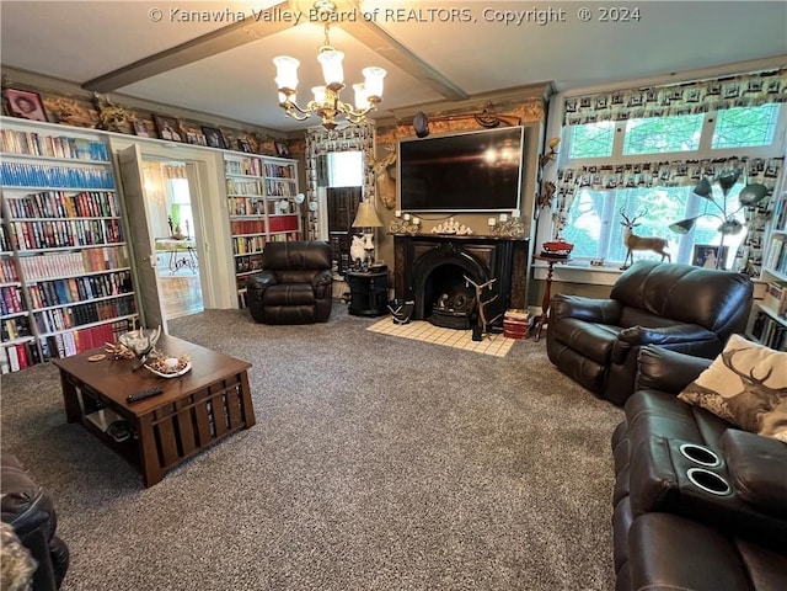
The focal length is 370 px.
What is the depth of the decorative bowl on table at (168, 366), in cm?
214.3
